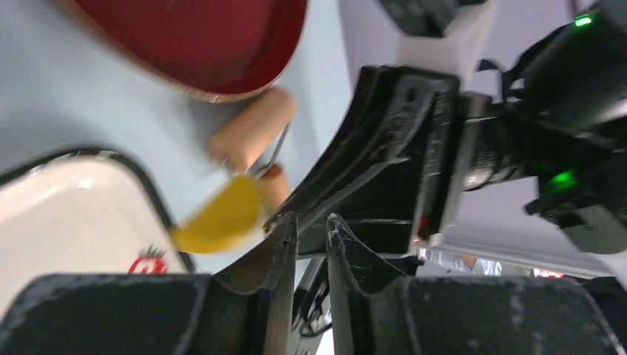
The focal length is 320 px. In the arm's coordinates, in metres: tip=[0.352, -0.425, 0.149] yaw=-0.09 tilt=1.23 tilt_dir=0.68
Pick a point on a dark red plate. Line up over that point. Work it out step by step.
Dark red plate: pixel (216, 44)
Where the gripper would land: (238, 209)
Gap right in the picture ~ 0.083 m (measured in the arm's xy plane; from this camera angle, the point appears left of the landing spot)
Gap up in the picture ~ 0.112 m
Picture right, in the arm's axes = (cos(yaw), sin(yaw)) = (cos(-0.09), sin(-0.09)) = (0.996, -0.090)
Picture up, in the arm's axes = (-sin(yaw), cos(yaw)) = (0.090, 0.996)
Move = gap right * picture right + gap up * picture up = 0.083 * (0.996, -0.090) + 0.112 * (0.090, 0.996) = (0.093, 0.104) m
Goal = tip + move = (0.352, -0.425) + (0.093, 0.104) = (0.445, -0.321) m
Length of the move = sqrt(0.093**2 + 0.104**2) = 0.140 m
Lined up before the move (within 0.02 m)? 0.140 >= 0.02, so no
